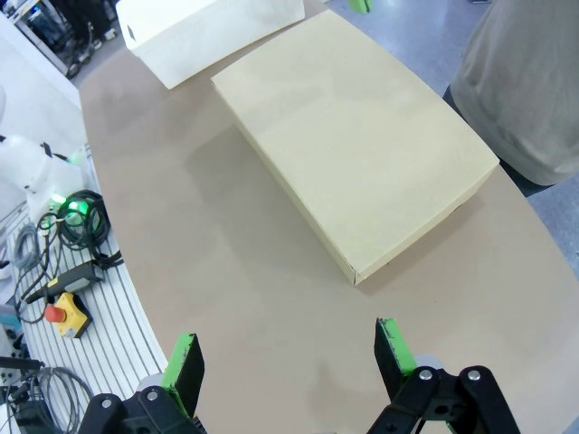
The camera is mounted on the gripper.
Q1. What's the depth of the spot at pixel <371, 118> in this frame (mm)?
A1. Close to 368 mm.

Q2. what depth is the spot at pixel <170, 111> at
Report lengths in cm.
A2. 59.3 cm, roughly.

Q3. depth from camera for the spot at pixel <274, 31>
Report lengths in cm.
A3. That's 60.3 cm.

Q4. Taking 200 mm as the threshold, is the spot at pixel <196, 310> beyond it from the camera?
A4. yes

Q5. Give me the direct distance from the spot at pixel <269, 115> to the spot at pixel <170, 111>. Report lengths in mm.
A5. They're about 299 mm apart.

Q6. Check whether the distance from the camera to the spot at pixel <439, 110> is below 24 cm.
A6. no

